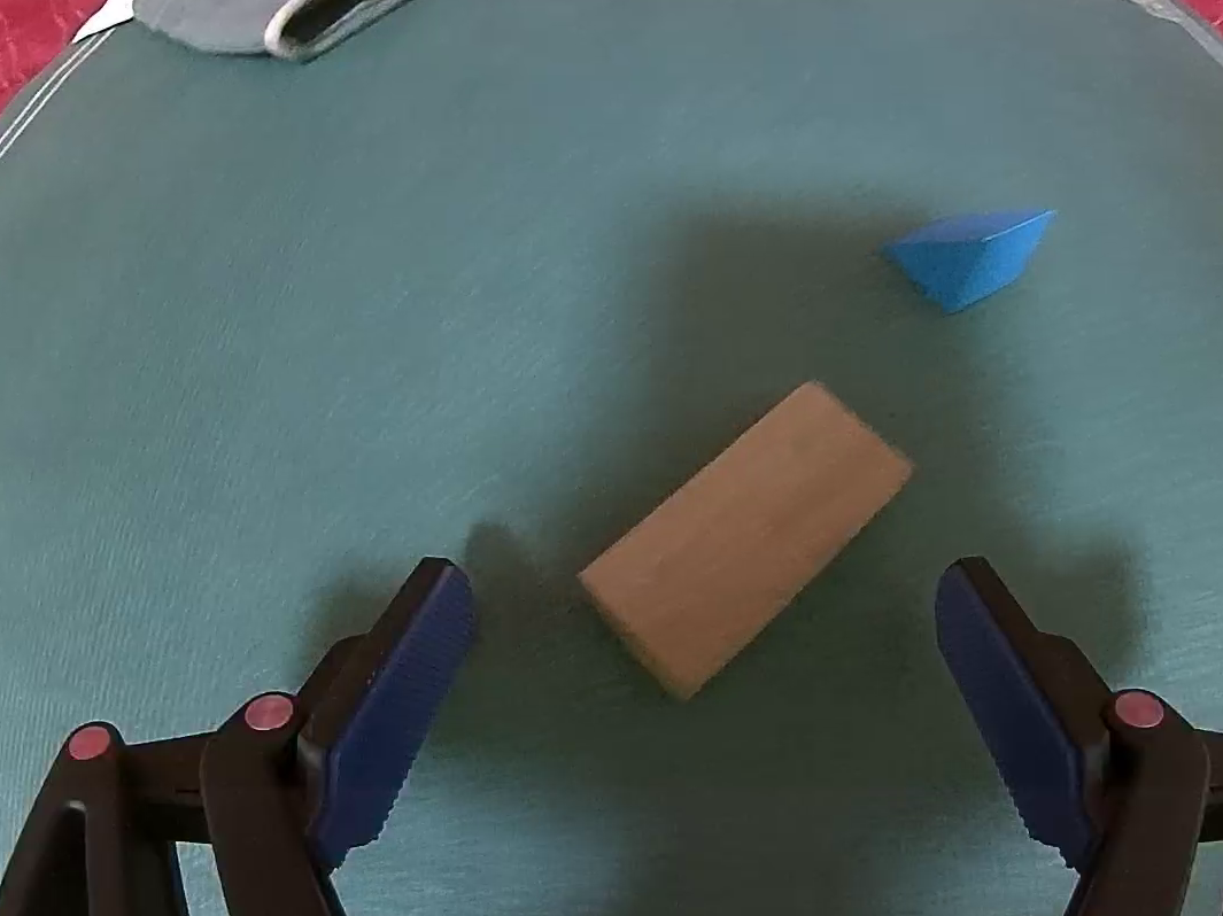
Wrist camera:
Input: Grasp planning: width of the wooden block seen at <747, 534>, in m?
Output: ~0.027 meters.
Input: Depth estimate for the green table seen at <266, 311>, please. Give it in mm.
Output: ~155 millimeters.
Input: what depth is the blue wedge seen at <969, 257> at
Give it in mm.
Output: ~158 millimeters.
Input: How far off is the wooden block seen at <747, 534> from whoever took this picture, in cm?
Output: ~11.8 centimeters.
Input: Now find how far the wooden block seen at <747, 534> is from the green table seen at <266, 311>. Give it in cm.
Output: ~13.3 centimeters.
